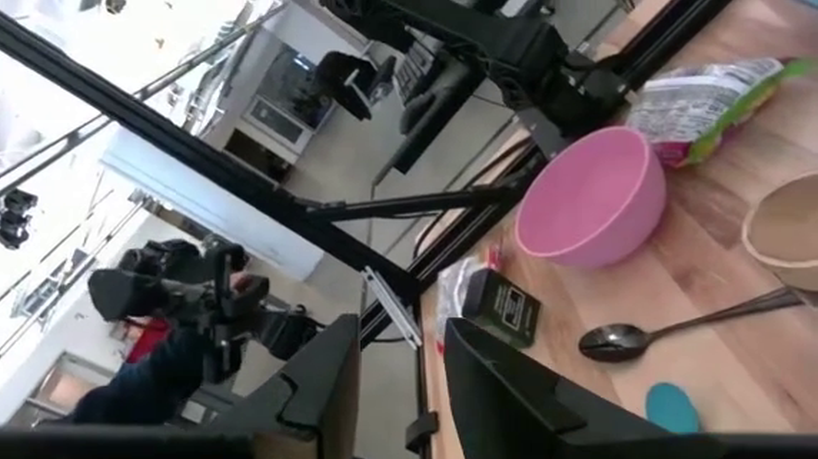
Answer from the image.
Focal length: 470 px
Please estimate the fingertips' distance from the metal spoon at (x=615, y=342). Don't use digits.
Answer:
three hundred fifty-four millimetres
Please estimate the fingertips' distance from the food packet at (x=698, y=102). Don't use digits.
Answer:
four hundred fifty millimetres
